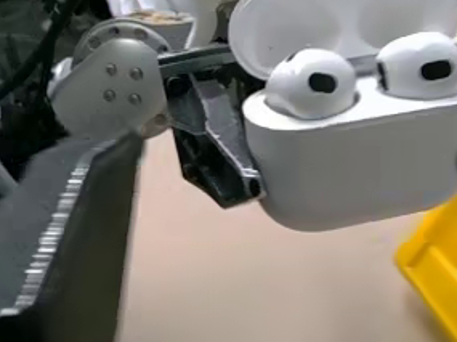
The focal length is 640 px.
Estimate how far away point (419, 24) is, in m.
0.140
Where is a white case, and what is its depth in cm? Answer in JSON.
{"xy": [377, 161], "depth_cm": 12.8}
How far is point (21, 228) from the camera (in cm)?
6.8
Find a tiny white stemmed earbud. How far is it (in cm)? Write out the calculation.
Position in the image: (310, 85)
Edge pixels: (266, 84), (355, 84)
Size in the image = 355 - 266 = 89 px
True size ≈ 1.7 cm
Depth = focal length · true size / size in the image = 640 · 1.7 / 89 = 12.2 cm
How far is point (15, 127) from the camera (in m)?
0.299
